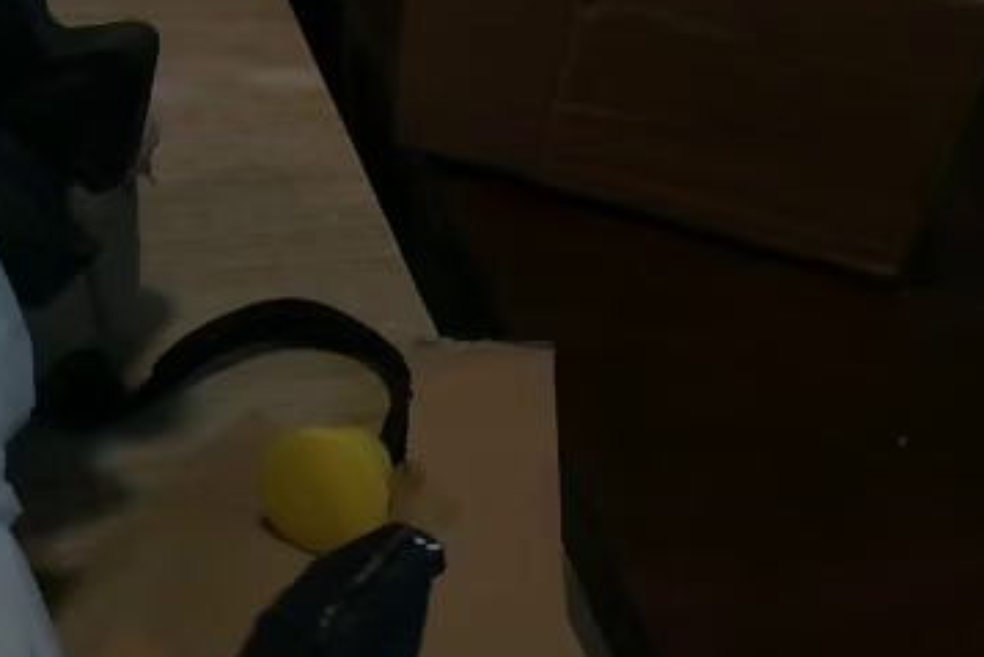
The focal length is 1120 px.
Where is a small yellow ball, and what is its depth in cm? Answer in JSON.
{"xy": [322, 485], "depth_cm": 24.8}
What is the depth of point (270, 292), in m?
0.325
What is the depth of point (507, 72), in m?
0.408
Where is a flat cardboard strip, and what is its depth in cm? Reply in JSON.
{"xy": [487, 575], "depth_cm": 25.8}
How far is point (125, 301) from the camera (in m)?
0.293
